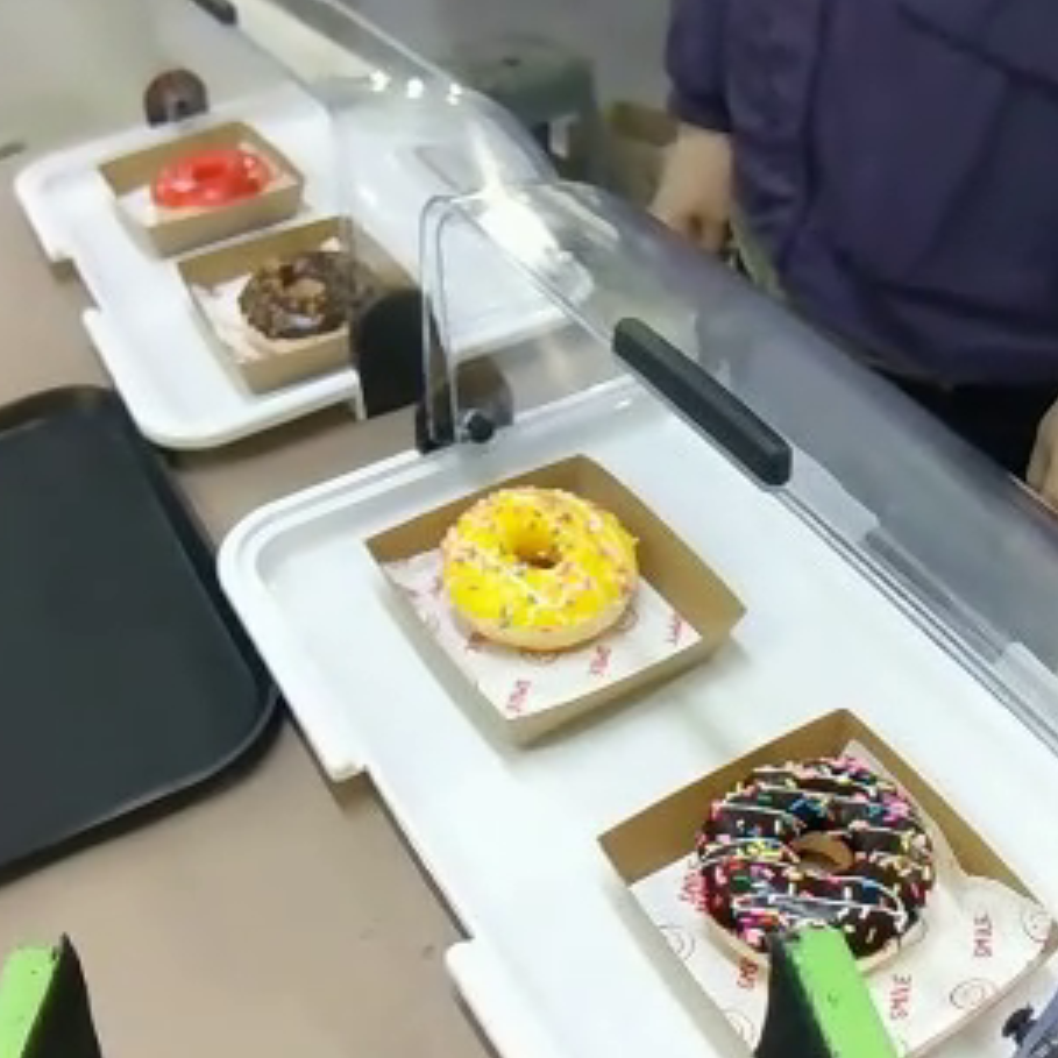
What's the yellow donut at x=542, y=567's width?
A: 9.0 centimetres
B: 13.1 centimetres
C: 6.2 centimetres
A
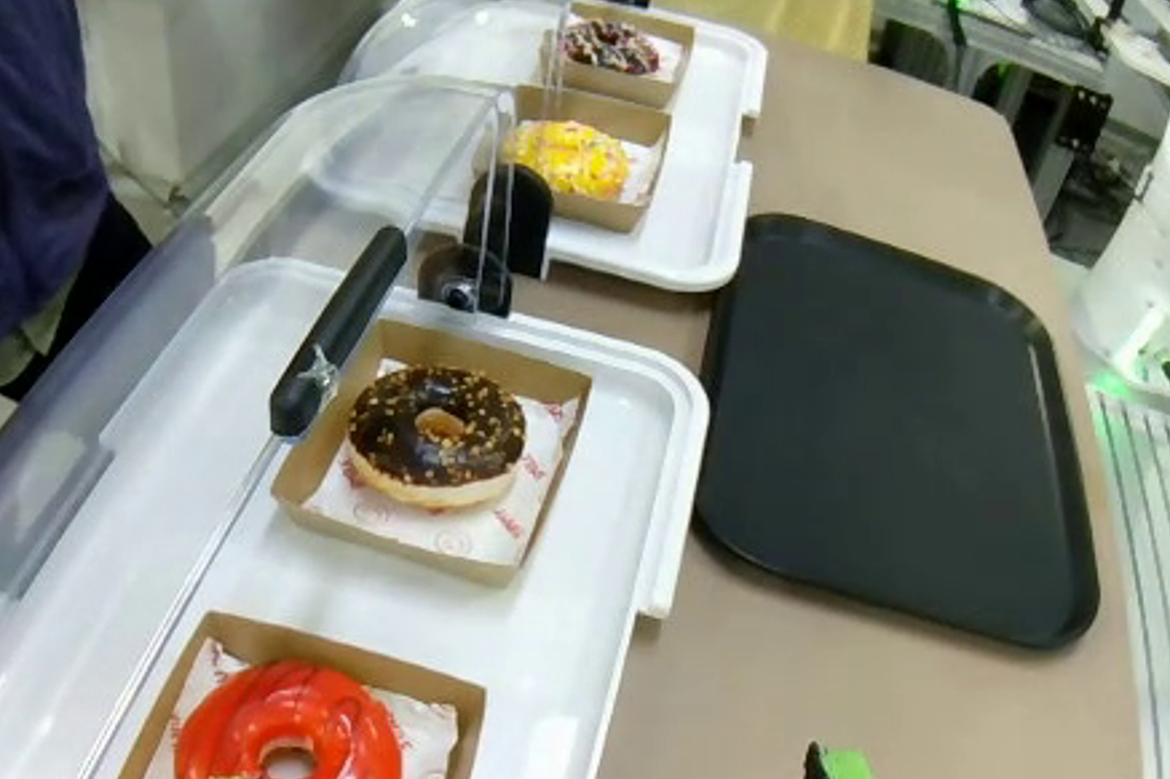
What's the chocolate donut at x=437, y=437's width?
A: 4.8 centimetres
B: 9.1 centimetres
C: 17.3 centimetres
B
